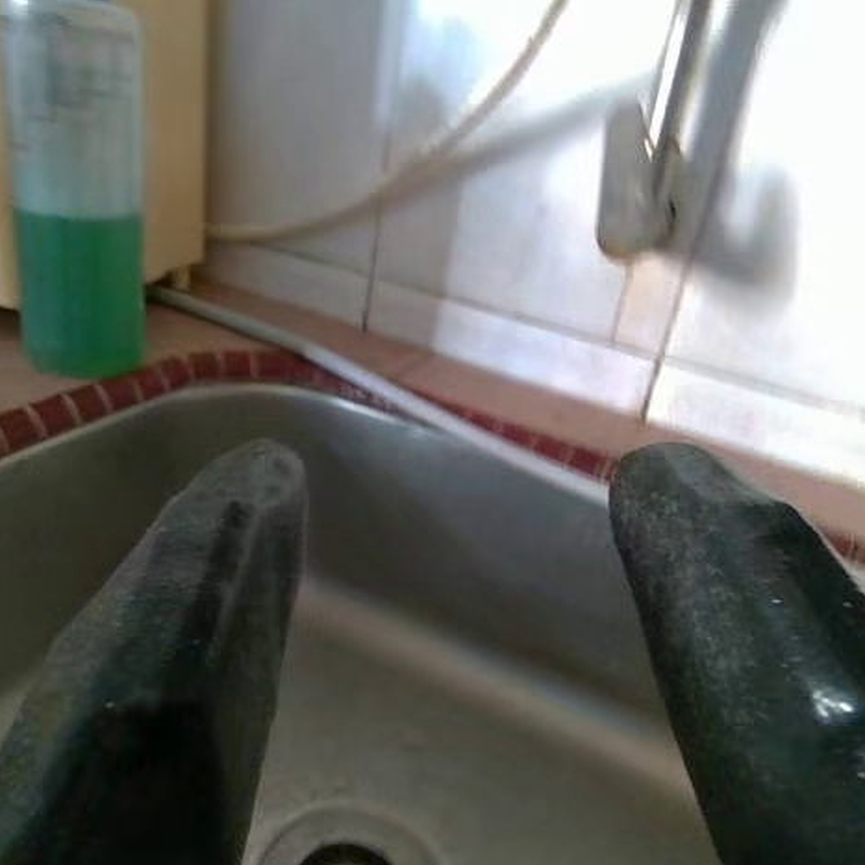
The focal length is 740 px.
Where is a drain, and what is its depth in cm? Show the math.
Location: (330, 838)
Endpoints: (273, 840), (419, 840)
Apparent span = 419 − 273 = 146 px
Actual span ≈ 6.8 cm
Distance = focal length × actual span ÷ apparent span = 740 × 6.8 ÷ 146 = 34.5 cm
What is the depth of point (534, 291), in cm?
43.6
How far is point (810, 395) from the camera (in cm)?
38.5
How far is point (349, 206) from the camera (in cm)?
46.7
